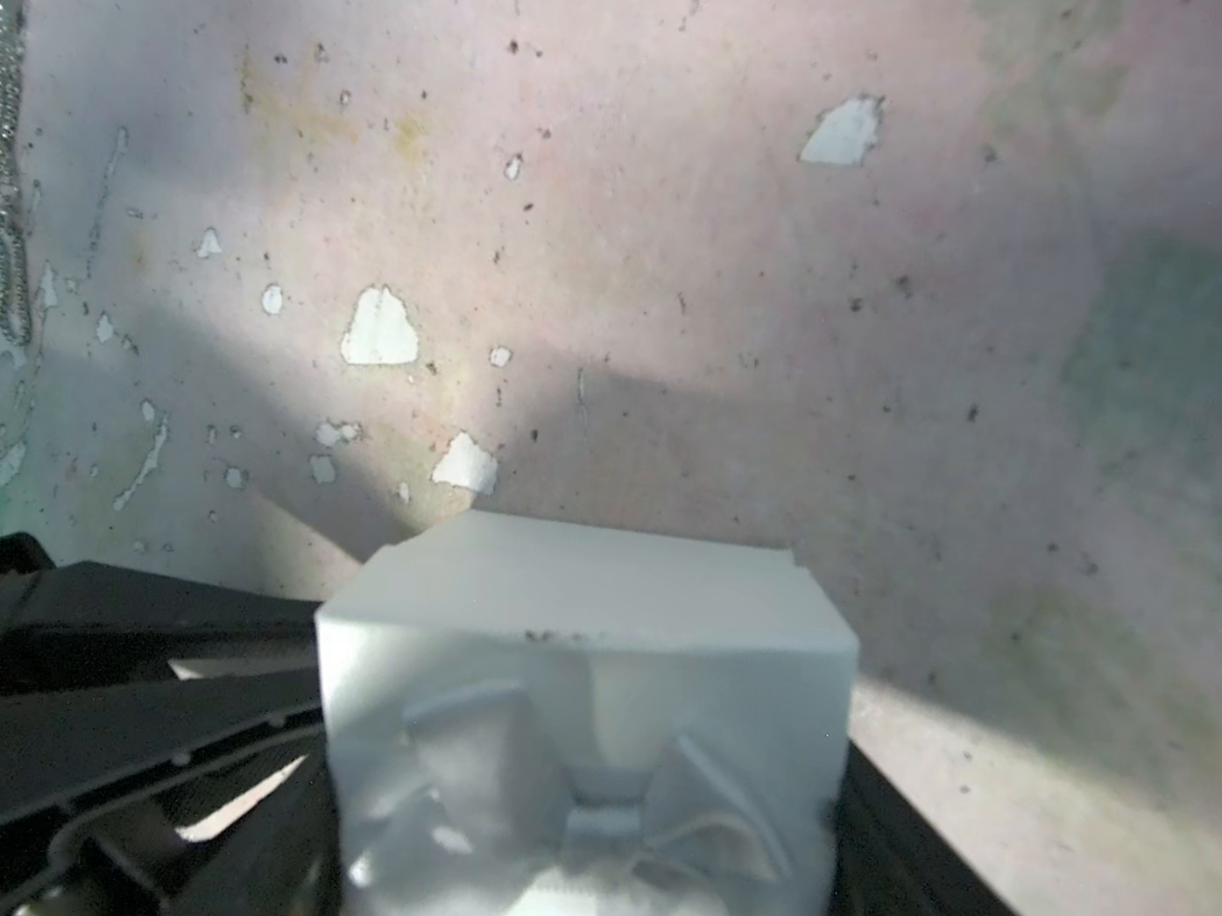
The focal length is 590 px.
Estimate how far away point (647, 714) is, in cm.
7.2
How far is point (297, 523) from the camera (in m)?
0.157
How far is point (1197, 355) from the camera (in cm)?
8.8
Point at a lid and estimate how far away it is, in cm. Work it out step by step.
Position in the image: (588, 735)
Opposite edges: (323, 715), (848, 715)
Apparent size = 848 - 323 = 525 px
True size ≈ 6.5 cm
Depth = focal length * true size / apparent size = 590 * 6.5 / 525 = 7.3 cm
